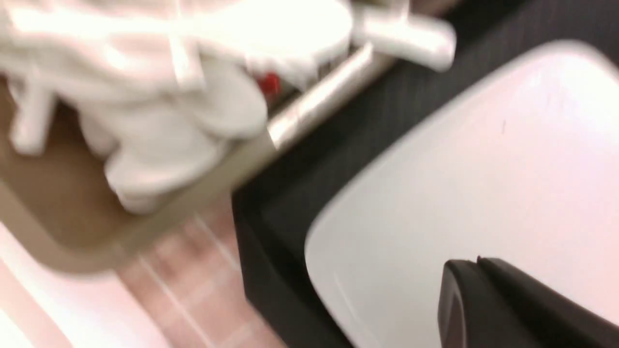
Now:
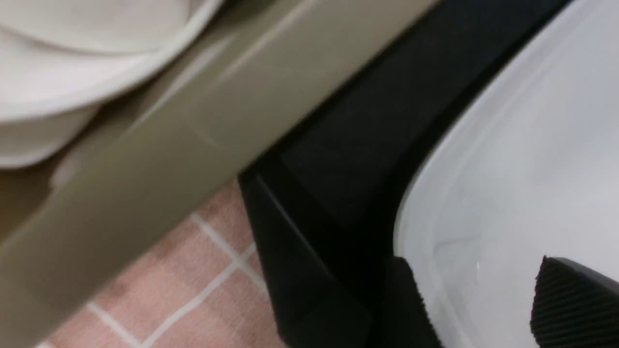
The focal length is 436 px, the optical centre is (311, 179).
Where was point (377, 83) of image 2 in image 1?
[311, 166]
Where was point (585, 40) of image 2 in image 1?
[428, 145]
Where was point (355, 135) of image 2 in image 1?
[299, 191]
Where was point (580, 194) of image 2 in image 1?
[433, 231]
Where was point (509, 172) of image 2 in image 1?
[386, 215]
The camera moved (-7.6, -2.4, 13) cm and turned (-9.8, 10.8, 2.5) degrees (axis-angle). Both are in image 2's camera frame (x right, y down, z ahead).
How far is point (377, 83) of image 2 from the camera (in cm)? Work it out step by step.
In image 1: (311, 166)
Lens distortion: small
Without the rotation = (311, 166) rotated by (9.8, -10.8, -2.5) degrees = (225, 91)
Shift in x = 225 - 377 = -152 px
Pixels from centre = 225 - 311 = -86 px
Depth = (focal length * move right - pixels from centre * move ahead) / shift = (436 * (-7.6) - (-86) * 13) / (-152) = (-3313.6 - (-1118)) / (-152) = -2195.6 / (-152) = 14.4 cm
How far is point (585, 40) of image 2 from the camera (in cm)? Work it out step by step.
In image 1: (428, 145)
Lens distortion: small
Without the rotation = (428, 145) rotated by (9.8, -10.8, -2.5) degrees = (342, 67)
Shift in x = 342 - 585 = -243 px
Pixels from centre = 342 - 311 = 31 px
Depth = (focal length * move right - pixels from centre * move ahead) / shift = (436 * (-7.6) - 31 * 13) / (-243) = (-3313.6 - 403) / (-243) = -3716.6 / (-243) = 15.3 cm
